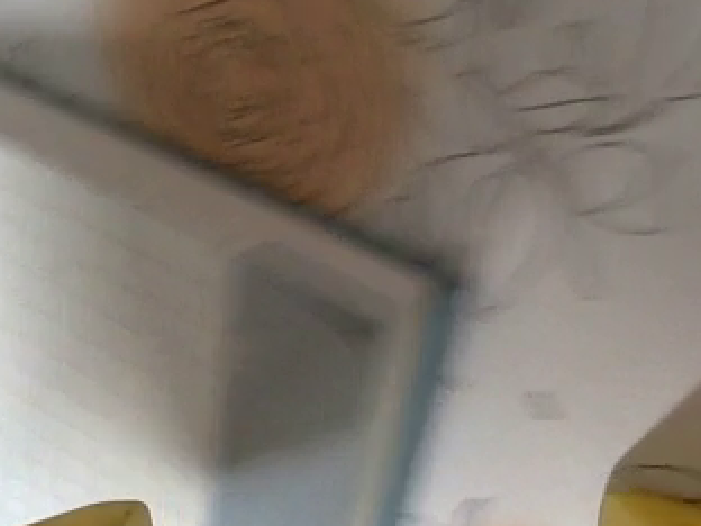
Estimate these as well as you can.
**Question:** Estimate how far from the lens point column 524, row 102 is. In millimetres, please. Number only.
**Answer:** 79

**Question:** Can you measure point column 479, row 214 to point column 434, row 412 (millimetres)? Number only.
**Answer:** 25

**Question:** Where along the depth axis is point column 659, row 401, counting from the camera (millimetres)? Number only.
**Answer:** 85

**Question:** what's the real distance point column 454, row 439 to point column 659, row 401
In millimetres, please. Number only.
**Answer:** 24

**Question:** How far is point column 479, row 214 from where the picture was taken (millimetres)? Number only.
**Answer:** 87

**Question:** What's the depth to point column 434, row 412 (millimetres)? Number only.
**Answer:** 100

